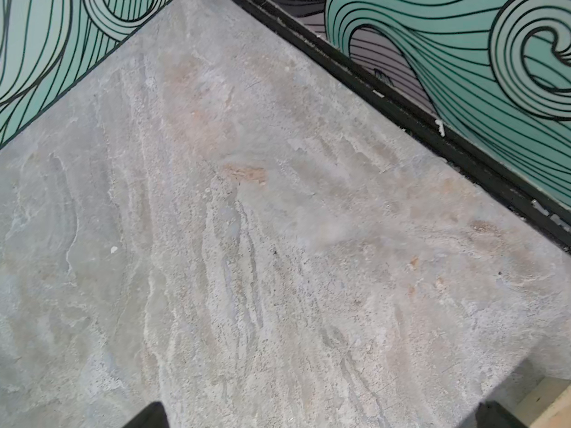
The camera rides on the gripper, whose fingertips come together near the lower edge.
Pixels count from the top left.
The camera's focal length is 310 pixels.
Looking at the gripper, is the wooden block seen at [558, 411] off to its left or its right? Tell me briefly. Easy: right.
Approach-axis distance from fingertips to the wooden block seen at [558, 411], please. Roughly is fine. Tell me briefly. 9cm from the fingertips.
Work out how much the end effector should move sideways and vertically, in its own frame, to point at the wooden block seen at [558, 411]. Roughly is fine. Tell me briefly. Shift 17cm right and 11cm down.
